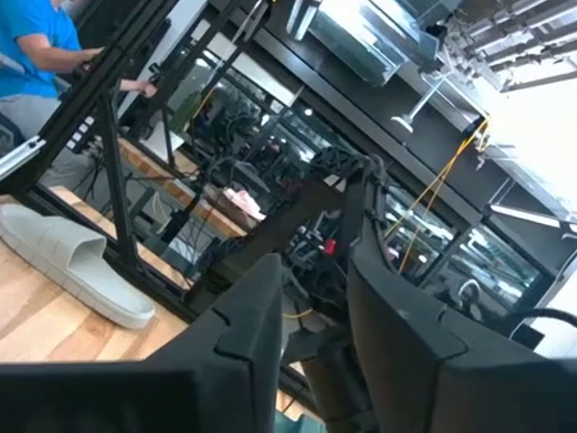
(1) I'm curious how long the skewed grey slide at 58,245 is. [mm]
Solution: 264 mm
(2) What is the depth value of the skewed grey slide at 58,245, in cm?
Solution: 55.7 cm
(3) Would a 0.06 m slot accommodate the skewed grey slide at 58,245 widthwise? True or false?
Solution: false
